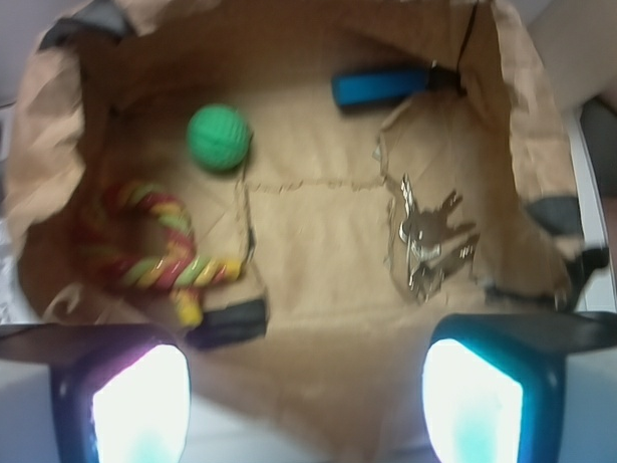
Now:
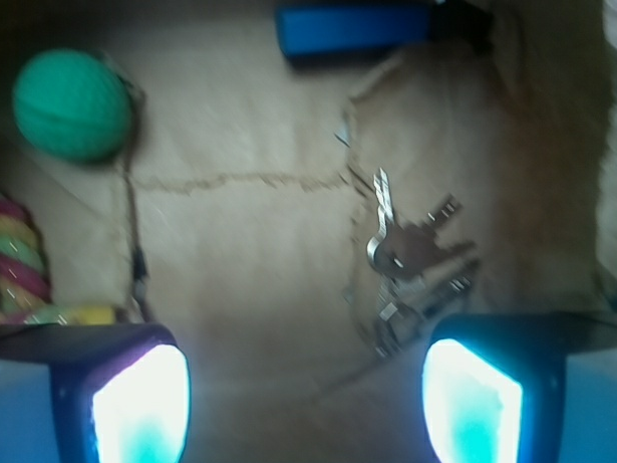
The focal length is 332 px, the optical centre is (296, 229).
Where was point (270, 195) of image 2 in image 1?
[331, 193]
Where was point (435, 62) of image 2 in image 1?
[436, 104]
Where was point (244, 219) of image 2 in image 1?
[315, 208]
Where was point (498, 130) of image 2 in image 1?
[481, 143]
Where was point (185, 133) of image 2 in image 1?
[277, 155]
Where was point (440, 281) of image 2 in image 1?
[451, 250]
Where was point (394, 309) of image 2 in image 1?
[420, 270]
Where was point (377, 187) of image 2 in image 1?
[403, 186]
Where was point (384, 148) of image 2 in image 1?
[406, 160]
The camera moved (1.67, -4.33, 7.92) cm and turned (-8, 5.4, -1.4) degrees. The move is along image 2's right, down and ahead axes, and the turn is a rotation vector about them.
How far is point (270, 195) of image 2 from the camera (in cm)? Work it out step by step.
Same point in image 1: (331, 193)
Lens distortion: small
Without the rotation = (331, 193) rotated by (8, -5.4, 1.4) degrees = (301, 146)
Disparity in y = 146 − 195 = -49 px
Pixels from centre = 146 − 229 = -83 px
Depth = (focal length × move down − pixels from centre × move ahead) / disparity = (332 × (-4.33) − (-83) × 7.92) / (-49) = (-1437.56 − (-657.36)) / (-49) = -780.2 / (-49) = 15.9 cm
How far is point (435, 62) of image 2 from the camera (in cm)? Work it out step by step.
Same point in image 1: (436, 104)
Lens distortion: small
Without the rotation = (436, 104) rotated by (8, -5.4, 1.4) degrees = (412, 57)
Disparity in x = 412 − 435 = -23 px
Pixels from centre = 412 − 296 = 116 px
Depth = (focal length × move right − pixels from centre × move ahead) / disparity = (332 × 1.67 − 116 × 7.92) / (-23) = (554.44 − 918.72) / (-23) = -364.28 / (-23) = 15.8 cm
